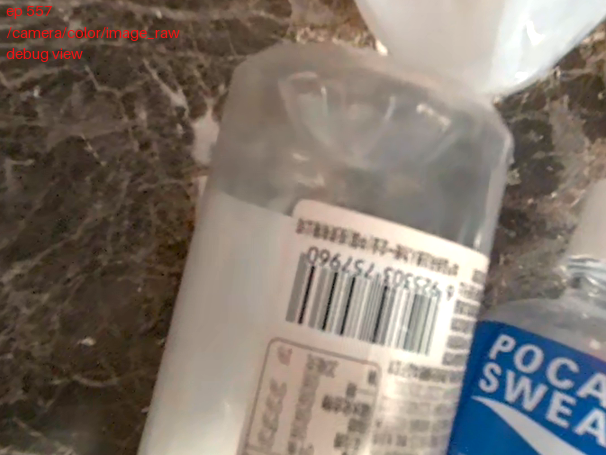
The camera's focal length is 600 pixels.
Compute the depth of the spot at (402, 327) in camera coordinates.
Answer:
9.7 cm
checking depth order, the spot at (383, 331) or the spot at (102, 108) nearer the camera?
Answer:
the spot at (383, 331)
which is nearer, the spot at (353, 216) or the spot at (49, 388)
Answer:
the spot at (353, 216)
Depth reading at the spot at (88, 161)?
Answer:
13.5 cm
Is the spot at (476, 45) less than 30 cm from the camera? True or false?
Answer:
true
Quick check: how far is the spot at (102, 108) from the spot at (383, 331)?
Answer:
8.0 cm
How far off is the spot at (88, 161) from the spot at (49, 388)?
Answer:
4.7 cm
